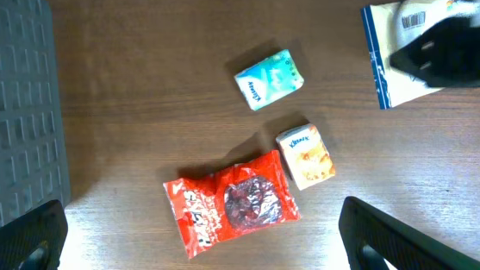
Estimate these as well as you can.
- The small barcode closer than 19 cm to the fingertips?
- nope
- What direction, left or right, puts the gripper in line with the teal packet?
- Compared with the jaws, the teal packet is off to the right.
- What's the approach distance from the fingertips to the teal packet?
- In the pointing direction, the distance still to close between the jaws and the teal packet is 27.0 cm.
